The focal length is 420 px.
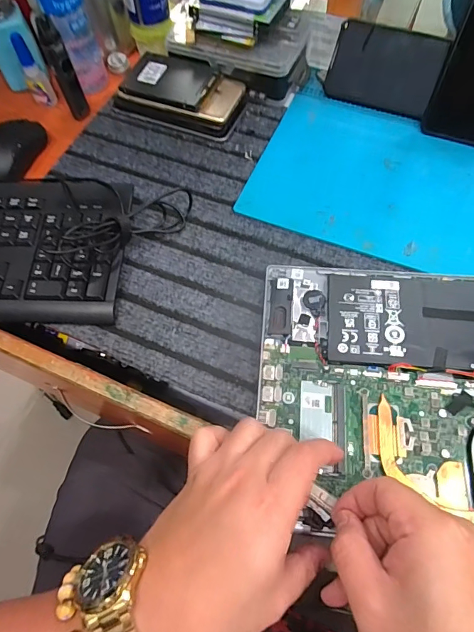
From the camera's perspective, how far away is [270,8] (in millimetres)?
455

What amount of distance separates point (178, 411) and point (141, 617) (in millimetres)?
152

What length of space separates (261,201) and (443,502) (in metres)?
0.313

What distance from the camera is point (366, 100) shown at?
489 mm

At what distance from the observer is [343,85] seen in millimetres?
488

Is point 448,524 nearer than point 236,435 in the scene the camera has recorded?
Yes

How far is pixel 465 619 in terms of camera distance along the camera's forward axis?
203 mm

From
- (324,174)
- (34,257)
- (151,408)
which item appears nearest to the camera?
(151,408)

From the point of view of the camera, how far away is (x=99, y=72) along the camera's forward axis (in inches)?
20.15

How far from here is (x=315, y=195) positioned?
0.438m

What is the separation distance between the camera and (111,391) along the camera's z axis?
14.13 inches

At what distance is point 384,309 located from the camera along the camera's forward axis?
14.25 inches

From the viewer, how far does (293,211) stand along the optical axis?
43.0 cm

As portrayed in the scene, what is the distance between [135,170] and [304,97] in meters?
0.221

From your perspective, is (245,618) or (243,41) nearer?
(245,618)

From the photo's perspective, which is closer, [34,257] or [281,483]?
[281,483]

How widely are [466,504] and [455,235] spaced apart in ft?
0.816

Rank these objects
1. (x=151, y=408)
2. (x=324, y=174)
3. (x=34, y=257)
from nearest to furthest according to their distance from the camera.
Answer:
(x=151, y=408), (x=34, y=257), (x=324, y=174)

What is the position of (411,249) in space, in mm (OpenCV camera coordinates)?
(170, -65, 404)

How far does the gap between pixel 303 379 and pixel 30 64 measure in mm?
468

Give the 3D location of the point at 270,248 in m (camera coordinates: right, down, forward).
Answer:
(0.033, -0.068, 0.414)

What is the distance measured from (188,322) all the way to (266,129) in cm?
26.0

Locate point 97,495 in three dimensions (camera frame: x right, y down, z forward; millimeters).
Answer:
(-166, 214, 494)
